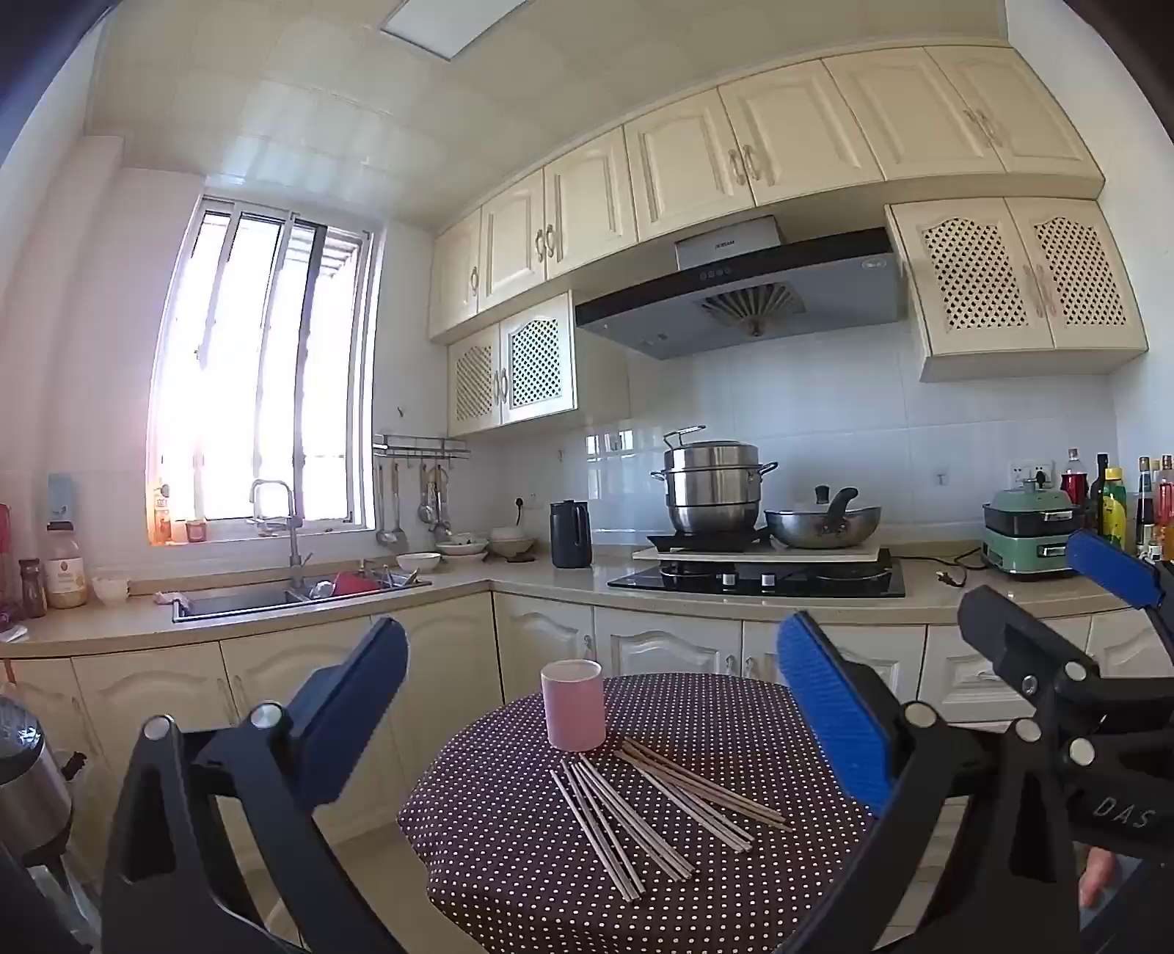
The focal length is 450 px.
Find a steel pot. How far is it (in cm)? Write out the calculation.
Location: (712, 488)
Opposite edges: (706, 533), (716, 440)
Span in the image = sqrt((716 - 706)**2 + (533 - 440)**2) = 94 px
Real span ~ 24.9 cm
Depth = focal length * real span / span in the image = 450 * 24.9 / 94 = 119.2 cm
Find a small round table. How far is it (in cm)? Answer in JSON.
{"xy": [740, 727], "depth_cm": 55.1}
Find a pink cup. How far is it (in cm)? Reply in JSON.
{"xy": [571, 705], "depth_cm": 53.2}
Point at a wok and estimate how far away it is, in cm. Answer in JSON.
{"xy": [821, 525], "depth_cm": 92.8}
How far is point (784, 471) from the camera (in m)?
1.38
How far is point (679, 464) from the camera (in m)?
1.21
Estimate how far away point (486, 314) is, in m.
1.66
